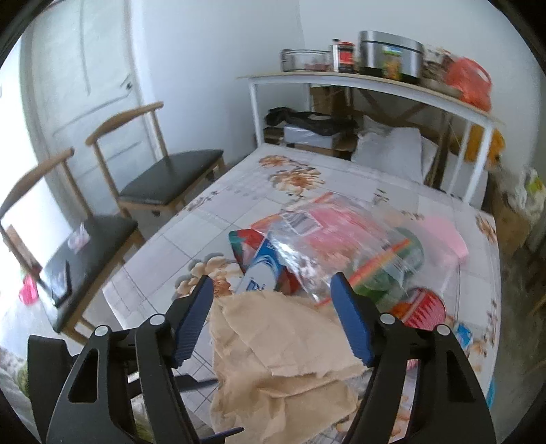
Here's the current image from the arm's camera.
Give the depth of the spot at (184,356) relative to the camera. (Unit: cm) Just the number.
6.4

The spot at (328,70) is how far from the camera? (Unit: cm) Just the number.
87.9

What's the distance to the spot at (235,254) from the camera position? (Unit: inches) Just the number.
12.1

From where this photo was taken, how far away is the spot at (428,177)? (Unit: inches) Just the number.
41.8

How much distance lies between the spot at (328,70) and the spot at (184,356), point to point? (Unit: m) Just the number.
1.256

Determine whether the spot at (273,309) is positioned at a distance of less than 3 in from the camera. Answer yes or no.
no

